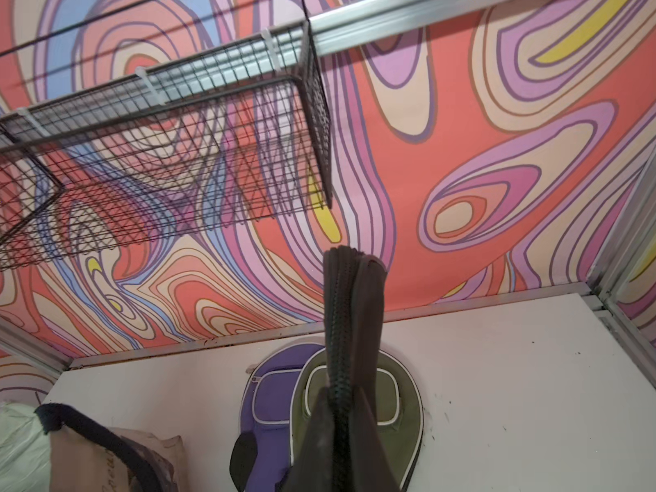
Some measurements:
camera-to-surface at column 74, row 388 distance	25 inches
the surface at column 286, row 17 z-depth	11 inches
the surface at column 286, row 17 to the surface at column 138, row 315 straight line	24 inches
the surface at column 593, row 185 to the surface at column 59, row 357 dist	45 inches
depth reading for the surface at column 98, row 365	27 inches
distance from camera to the surface at column 138, row 315	24 inches
the surface at column 98, row 365–the surface at column 566, row 195 distance	40 inches
the surface at column 59, row 357 z-depth	28 inches
